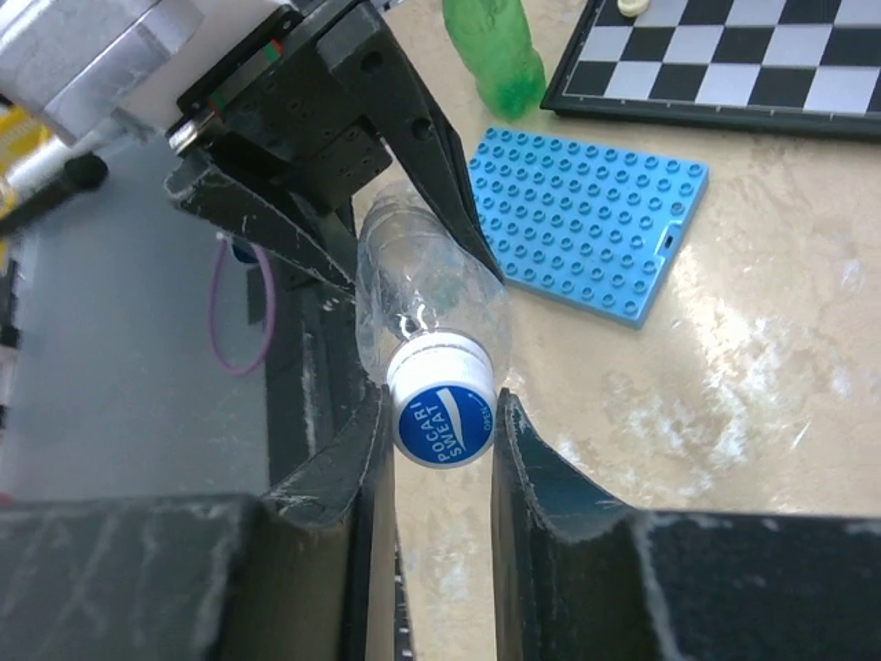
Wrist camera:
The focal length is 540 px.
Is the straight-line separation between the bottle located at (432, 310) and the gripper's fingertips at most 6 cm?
yes

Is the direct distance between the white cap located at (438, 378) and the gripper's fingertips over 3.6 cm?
no

